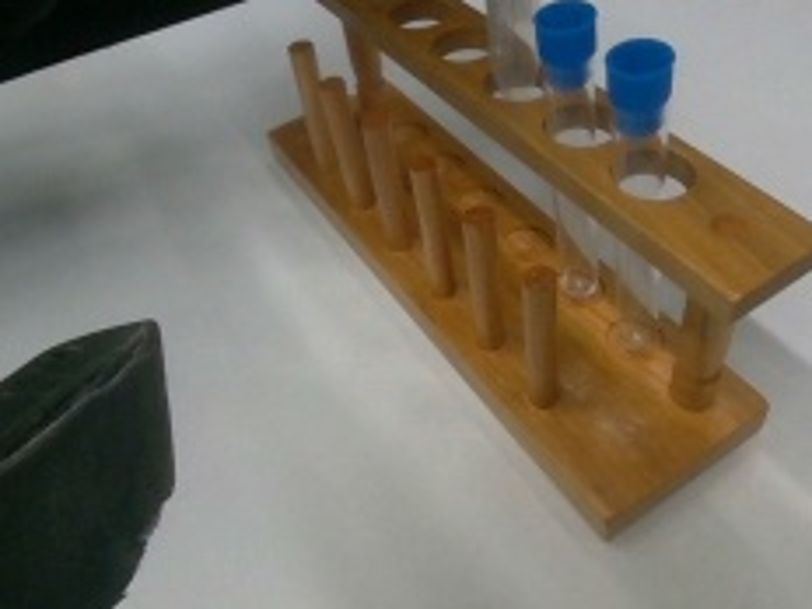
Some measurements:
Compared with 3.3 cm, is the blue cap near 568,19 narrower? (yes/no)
Yes
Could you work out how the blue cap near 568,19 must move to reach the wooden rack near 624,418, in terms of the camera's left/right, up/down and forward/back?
2.4 cm to the right, 10.9 cm down and 4.3 cm forward
